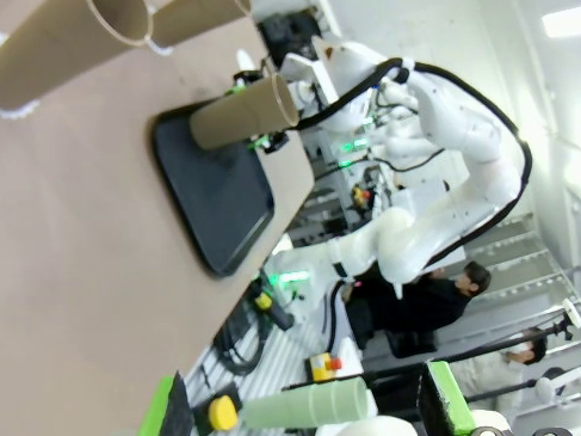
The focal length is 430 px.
What's the depth of the surface at (x=385, y=245) in this frame? Reply in plain English.
About 1074 mm from the camera.
1000 mm: is the surface at (x=222, y=221) farther than that from the camera?
no
From the camera's point of view, which is nearer: the surface at (x=96, y=109) or the surface at (x=50, y=392)? Reply in plain English.
The surface at (x=50, y=392) sits closer.
How far would I have to move to get from the surface at (x=222, y=221) to the surface at (x=96, y=109) in a straight line? Reply in plain English.
Roughly 288 mm.
Quick one: depth of the surface at (x=295, y=17)? Reply in plain English.
About 3707 mm from the camera.
